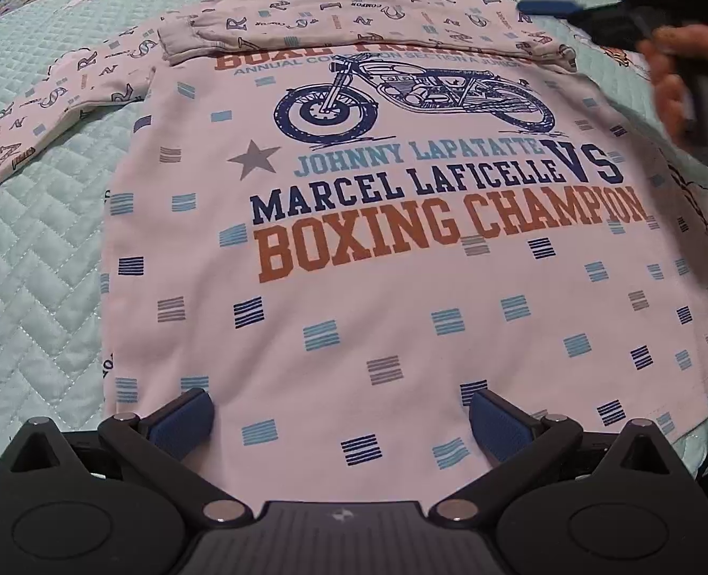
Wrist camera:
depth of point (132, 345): 5.4 in
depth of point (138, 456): 2.8 in
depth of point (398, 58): 9.8 in
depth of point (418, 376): 5.6 in
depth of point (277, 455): 4.9 in
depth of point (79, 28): 12.2 in
